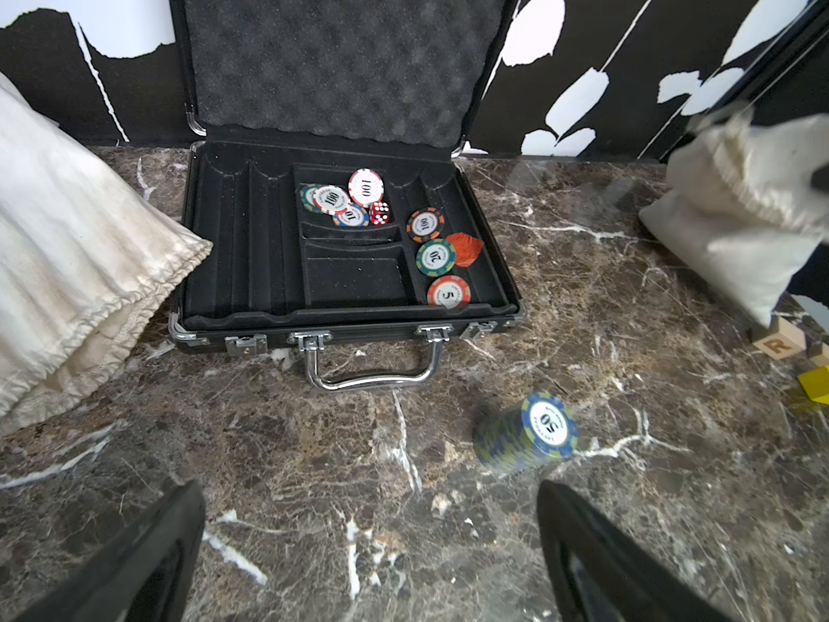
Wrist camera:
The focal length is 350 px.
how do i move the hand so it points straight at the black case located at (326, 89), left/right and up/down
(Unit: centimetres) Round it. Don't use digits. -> four centimetres left / eleven centimetres up
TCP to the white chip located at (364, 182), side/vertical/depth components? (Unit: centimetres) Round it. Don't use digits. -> zero centimetres left / two centimetres up / thirty-three centimetres forward
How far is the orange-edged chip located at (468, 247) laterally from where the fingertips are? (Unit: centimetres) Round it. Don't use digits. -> eleven centimetres right
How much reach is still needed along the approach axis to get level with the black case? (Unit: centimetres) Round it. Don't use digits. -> thirty-three centimetres
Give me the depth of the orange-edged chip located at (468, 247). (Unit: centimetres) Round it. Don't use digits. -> thirty-eight centimetres
